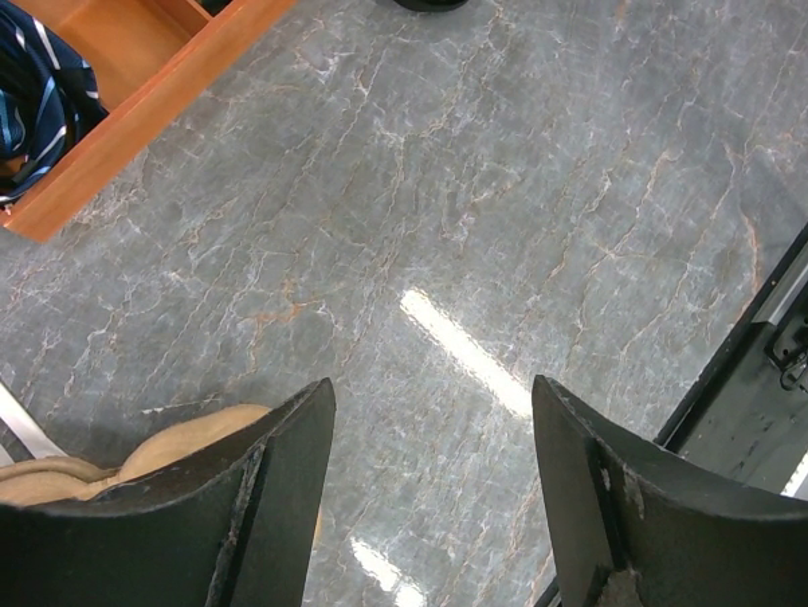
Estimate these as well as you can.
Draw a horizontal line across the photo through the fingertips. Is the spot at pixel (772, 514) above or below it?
below

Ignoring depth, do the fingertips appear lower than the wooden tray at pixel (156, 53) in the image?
yes

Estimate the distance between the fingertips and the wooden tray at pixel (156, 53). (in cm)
34.6

